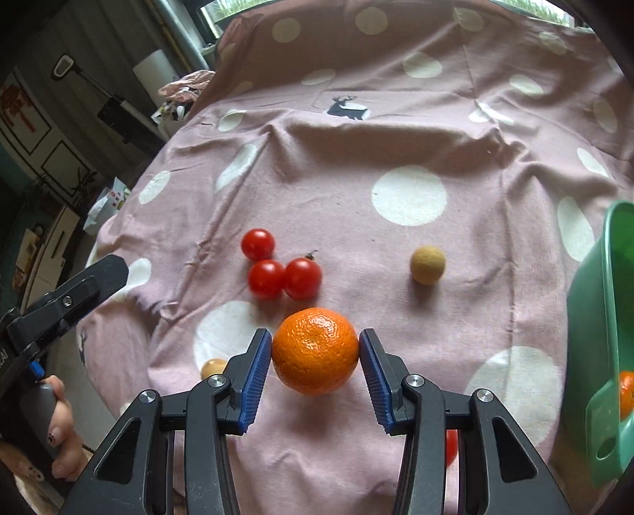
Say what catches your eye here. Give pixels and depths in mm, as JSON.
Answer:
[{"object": "round orange mandarin", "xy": [316, 350], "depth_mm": 108}]

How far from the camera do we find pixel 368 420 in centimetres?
13.0

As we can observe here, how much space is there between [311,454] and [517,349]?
0.136 m

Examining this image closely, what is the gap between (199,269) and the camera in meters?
0.192

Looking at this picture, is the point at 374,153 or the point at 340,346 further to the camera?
the point at 374,153

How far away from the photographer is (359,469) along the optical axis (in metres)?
0.096

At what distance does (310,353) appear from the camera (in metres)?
0.107

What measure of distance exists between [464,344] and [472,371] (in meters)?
0.019

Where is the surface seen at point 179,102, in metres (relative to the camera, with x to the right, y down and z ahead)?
(-0.381, -0.473, 0.481)

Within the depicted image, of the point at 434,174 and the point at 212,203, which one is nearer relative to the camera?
the point at 434,174

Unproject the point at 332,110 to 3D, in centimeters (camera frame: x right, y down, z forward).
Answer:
(2.4, -23.1, 29.4)

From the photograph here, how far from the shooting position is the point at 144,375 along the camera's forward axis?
17.8cm

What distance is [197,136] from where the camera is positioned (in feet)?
1.188

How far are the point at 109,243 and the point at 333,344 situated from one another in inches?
15.58

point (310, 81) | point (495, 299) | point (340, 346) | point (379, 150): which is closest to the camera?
point (340, 346)

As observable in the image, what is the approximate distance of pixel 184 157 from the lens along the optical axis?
0.337m

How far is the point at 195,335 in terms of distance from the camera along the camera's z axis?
0.593 feet

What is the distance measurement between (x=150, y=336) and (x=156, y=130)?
4.294 ft
